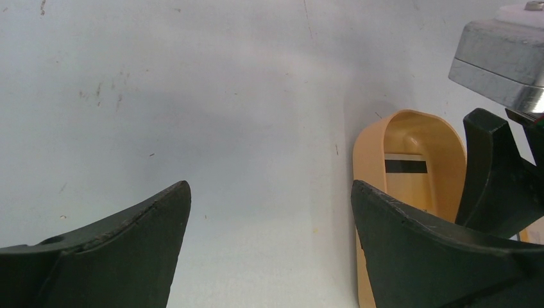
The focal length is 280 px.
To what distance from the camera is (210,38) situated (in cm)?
22.3

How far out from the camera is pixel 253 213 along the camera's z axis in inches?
8.14

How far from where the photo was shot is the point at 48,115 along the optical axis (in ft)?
0.555

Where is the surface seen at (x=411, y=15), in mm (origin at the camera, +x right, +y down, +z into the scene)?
(169, -170, 334)

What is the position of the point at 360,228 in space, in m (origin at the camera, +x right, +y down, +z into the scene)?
(0.043, 0.036, 0.135)

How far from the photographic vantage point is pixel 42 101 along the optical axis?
169 millimetres

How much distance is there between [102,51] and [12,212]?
4.45 inches

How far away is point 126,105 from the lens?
188mm

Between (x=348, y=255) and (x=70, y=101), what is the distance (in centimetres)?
23.3

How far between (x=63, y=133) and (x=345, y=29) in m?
0.263

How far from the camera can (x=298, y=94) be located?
0.245 metres

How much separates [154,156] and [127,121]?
0.029 metres

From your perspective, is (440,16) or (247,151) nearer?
(247,151)

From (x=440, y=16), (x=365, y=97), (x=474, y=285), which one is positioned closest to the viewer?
(x=474, y=285)

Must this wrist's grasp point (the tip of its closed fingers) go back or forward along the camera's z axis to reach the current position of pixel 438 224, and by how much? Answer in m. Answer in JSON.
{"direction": "back", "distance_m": 0.063}

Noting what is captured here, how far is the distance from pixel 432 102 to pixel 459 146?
7.6 cm

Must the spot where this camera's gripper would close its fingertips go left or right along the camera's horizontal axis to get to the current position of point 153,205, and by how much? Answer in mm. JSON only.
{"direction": "left", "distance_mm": 45}

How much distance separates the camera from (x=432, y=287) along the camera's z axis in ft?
0.243

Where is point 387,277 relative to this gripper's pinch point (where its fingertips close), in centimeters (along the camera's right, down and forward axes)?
(4.4, 2.8, -4.7)

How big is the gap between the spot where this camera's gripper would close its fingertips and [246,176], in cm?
6.4

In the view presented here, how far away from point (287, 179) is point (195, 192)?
7.2cm

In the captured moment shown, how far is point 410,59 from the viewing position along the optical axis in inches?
12.45

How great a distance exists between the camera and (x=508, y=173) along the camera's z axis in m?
0.154

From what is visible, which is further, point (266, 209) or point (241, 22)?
point (241, 22)

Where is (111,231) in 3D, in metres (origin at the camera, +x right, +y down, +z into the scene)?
(-0.048, 0.023, 0.081)

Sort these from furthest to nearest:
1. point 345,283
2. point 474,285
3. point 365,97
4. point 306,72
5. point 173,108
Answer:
point 365,97, point 306,72, point 345,283, point 173,108, point 474,285

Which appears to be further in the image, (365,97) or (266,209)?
(365,97)
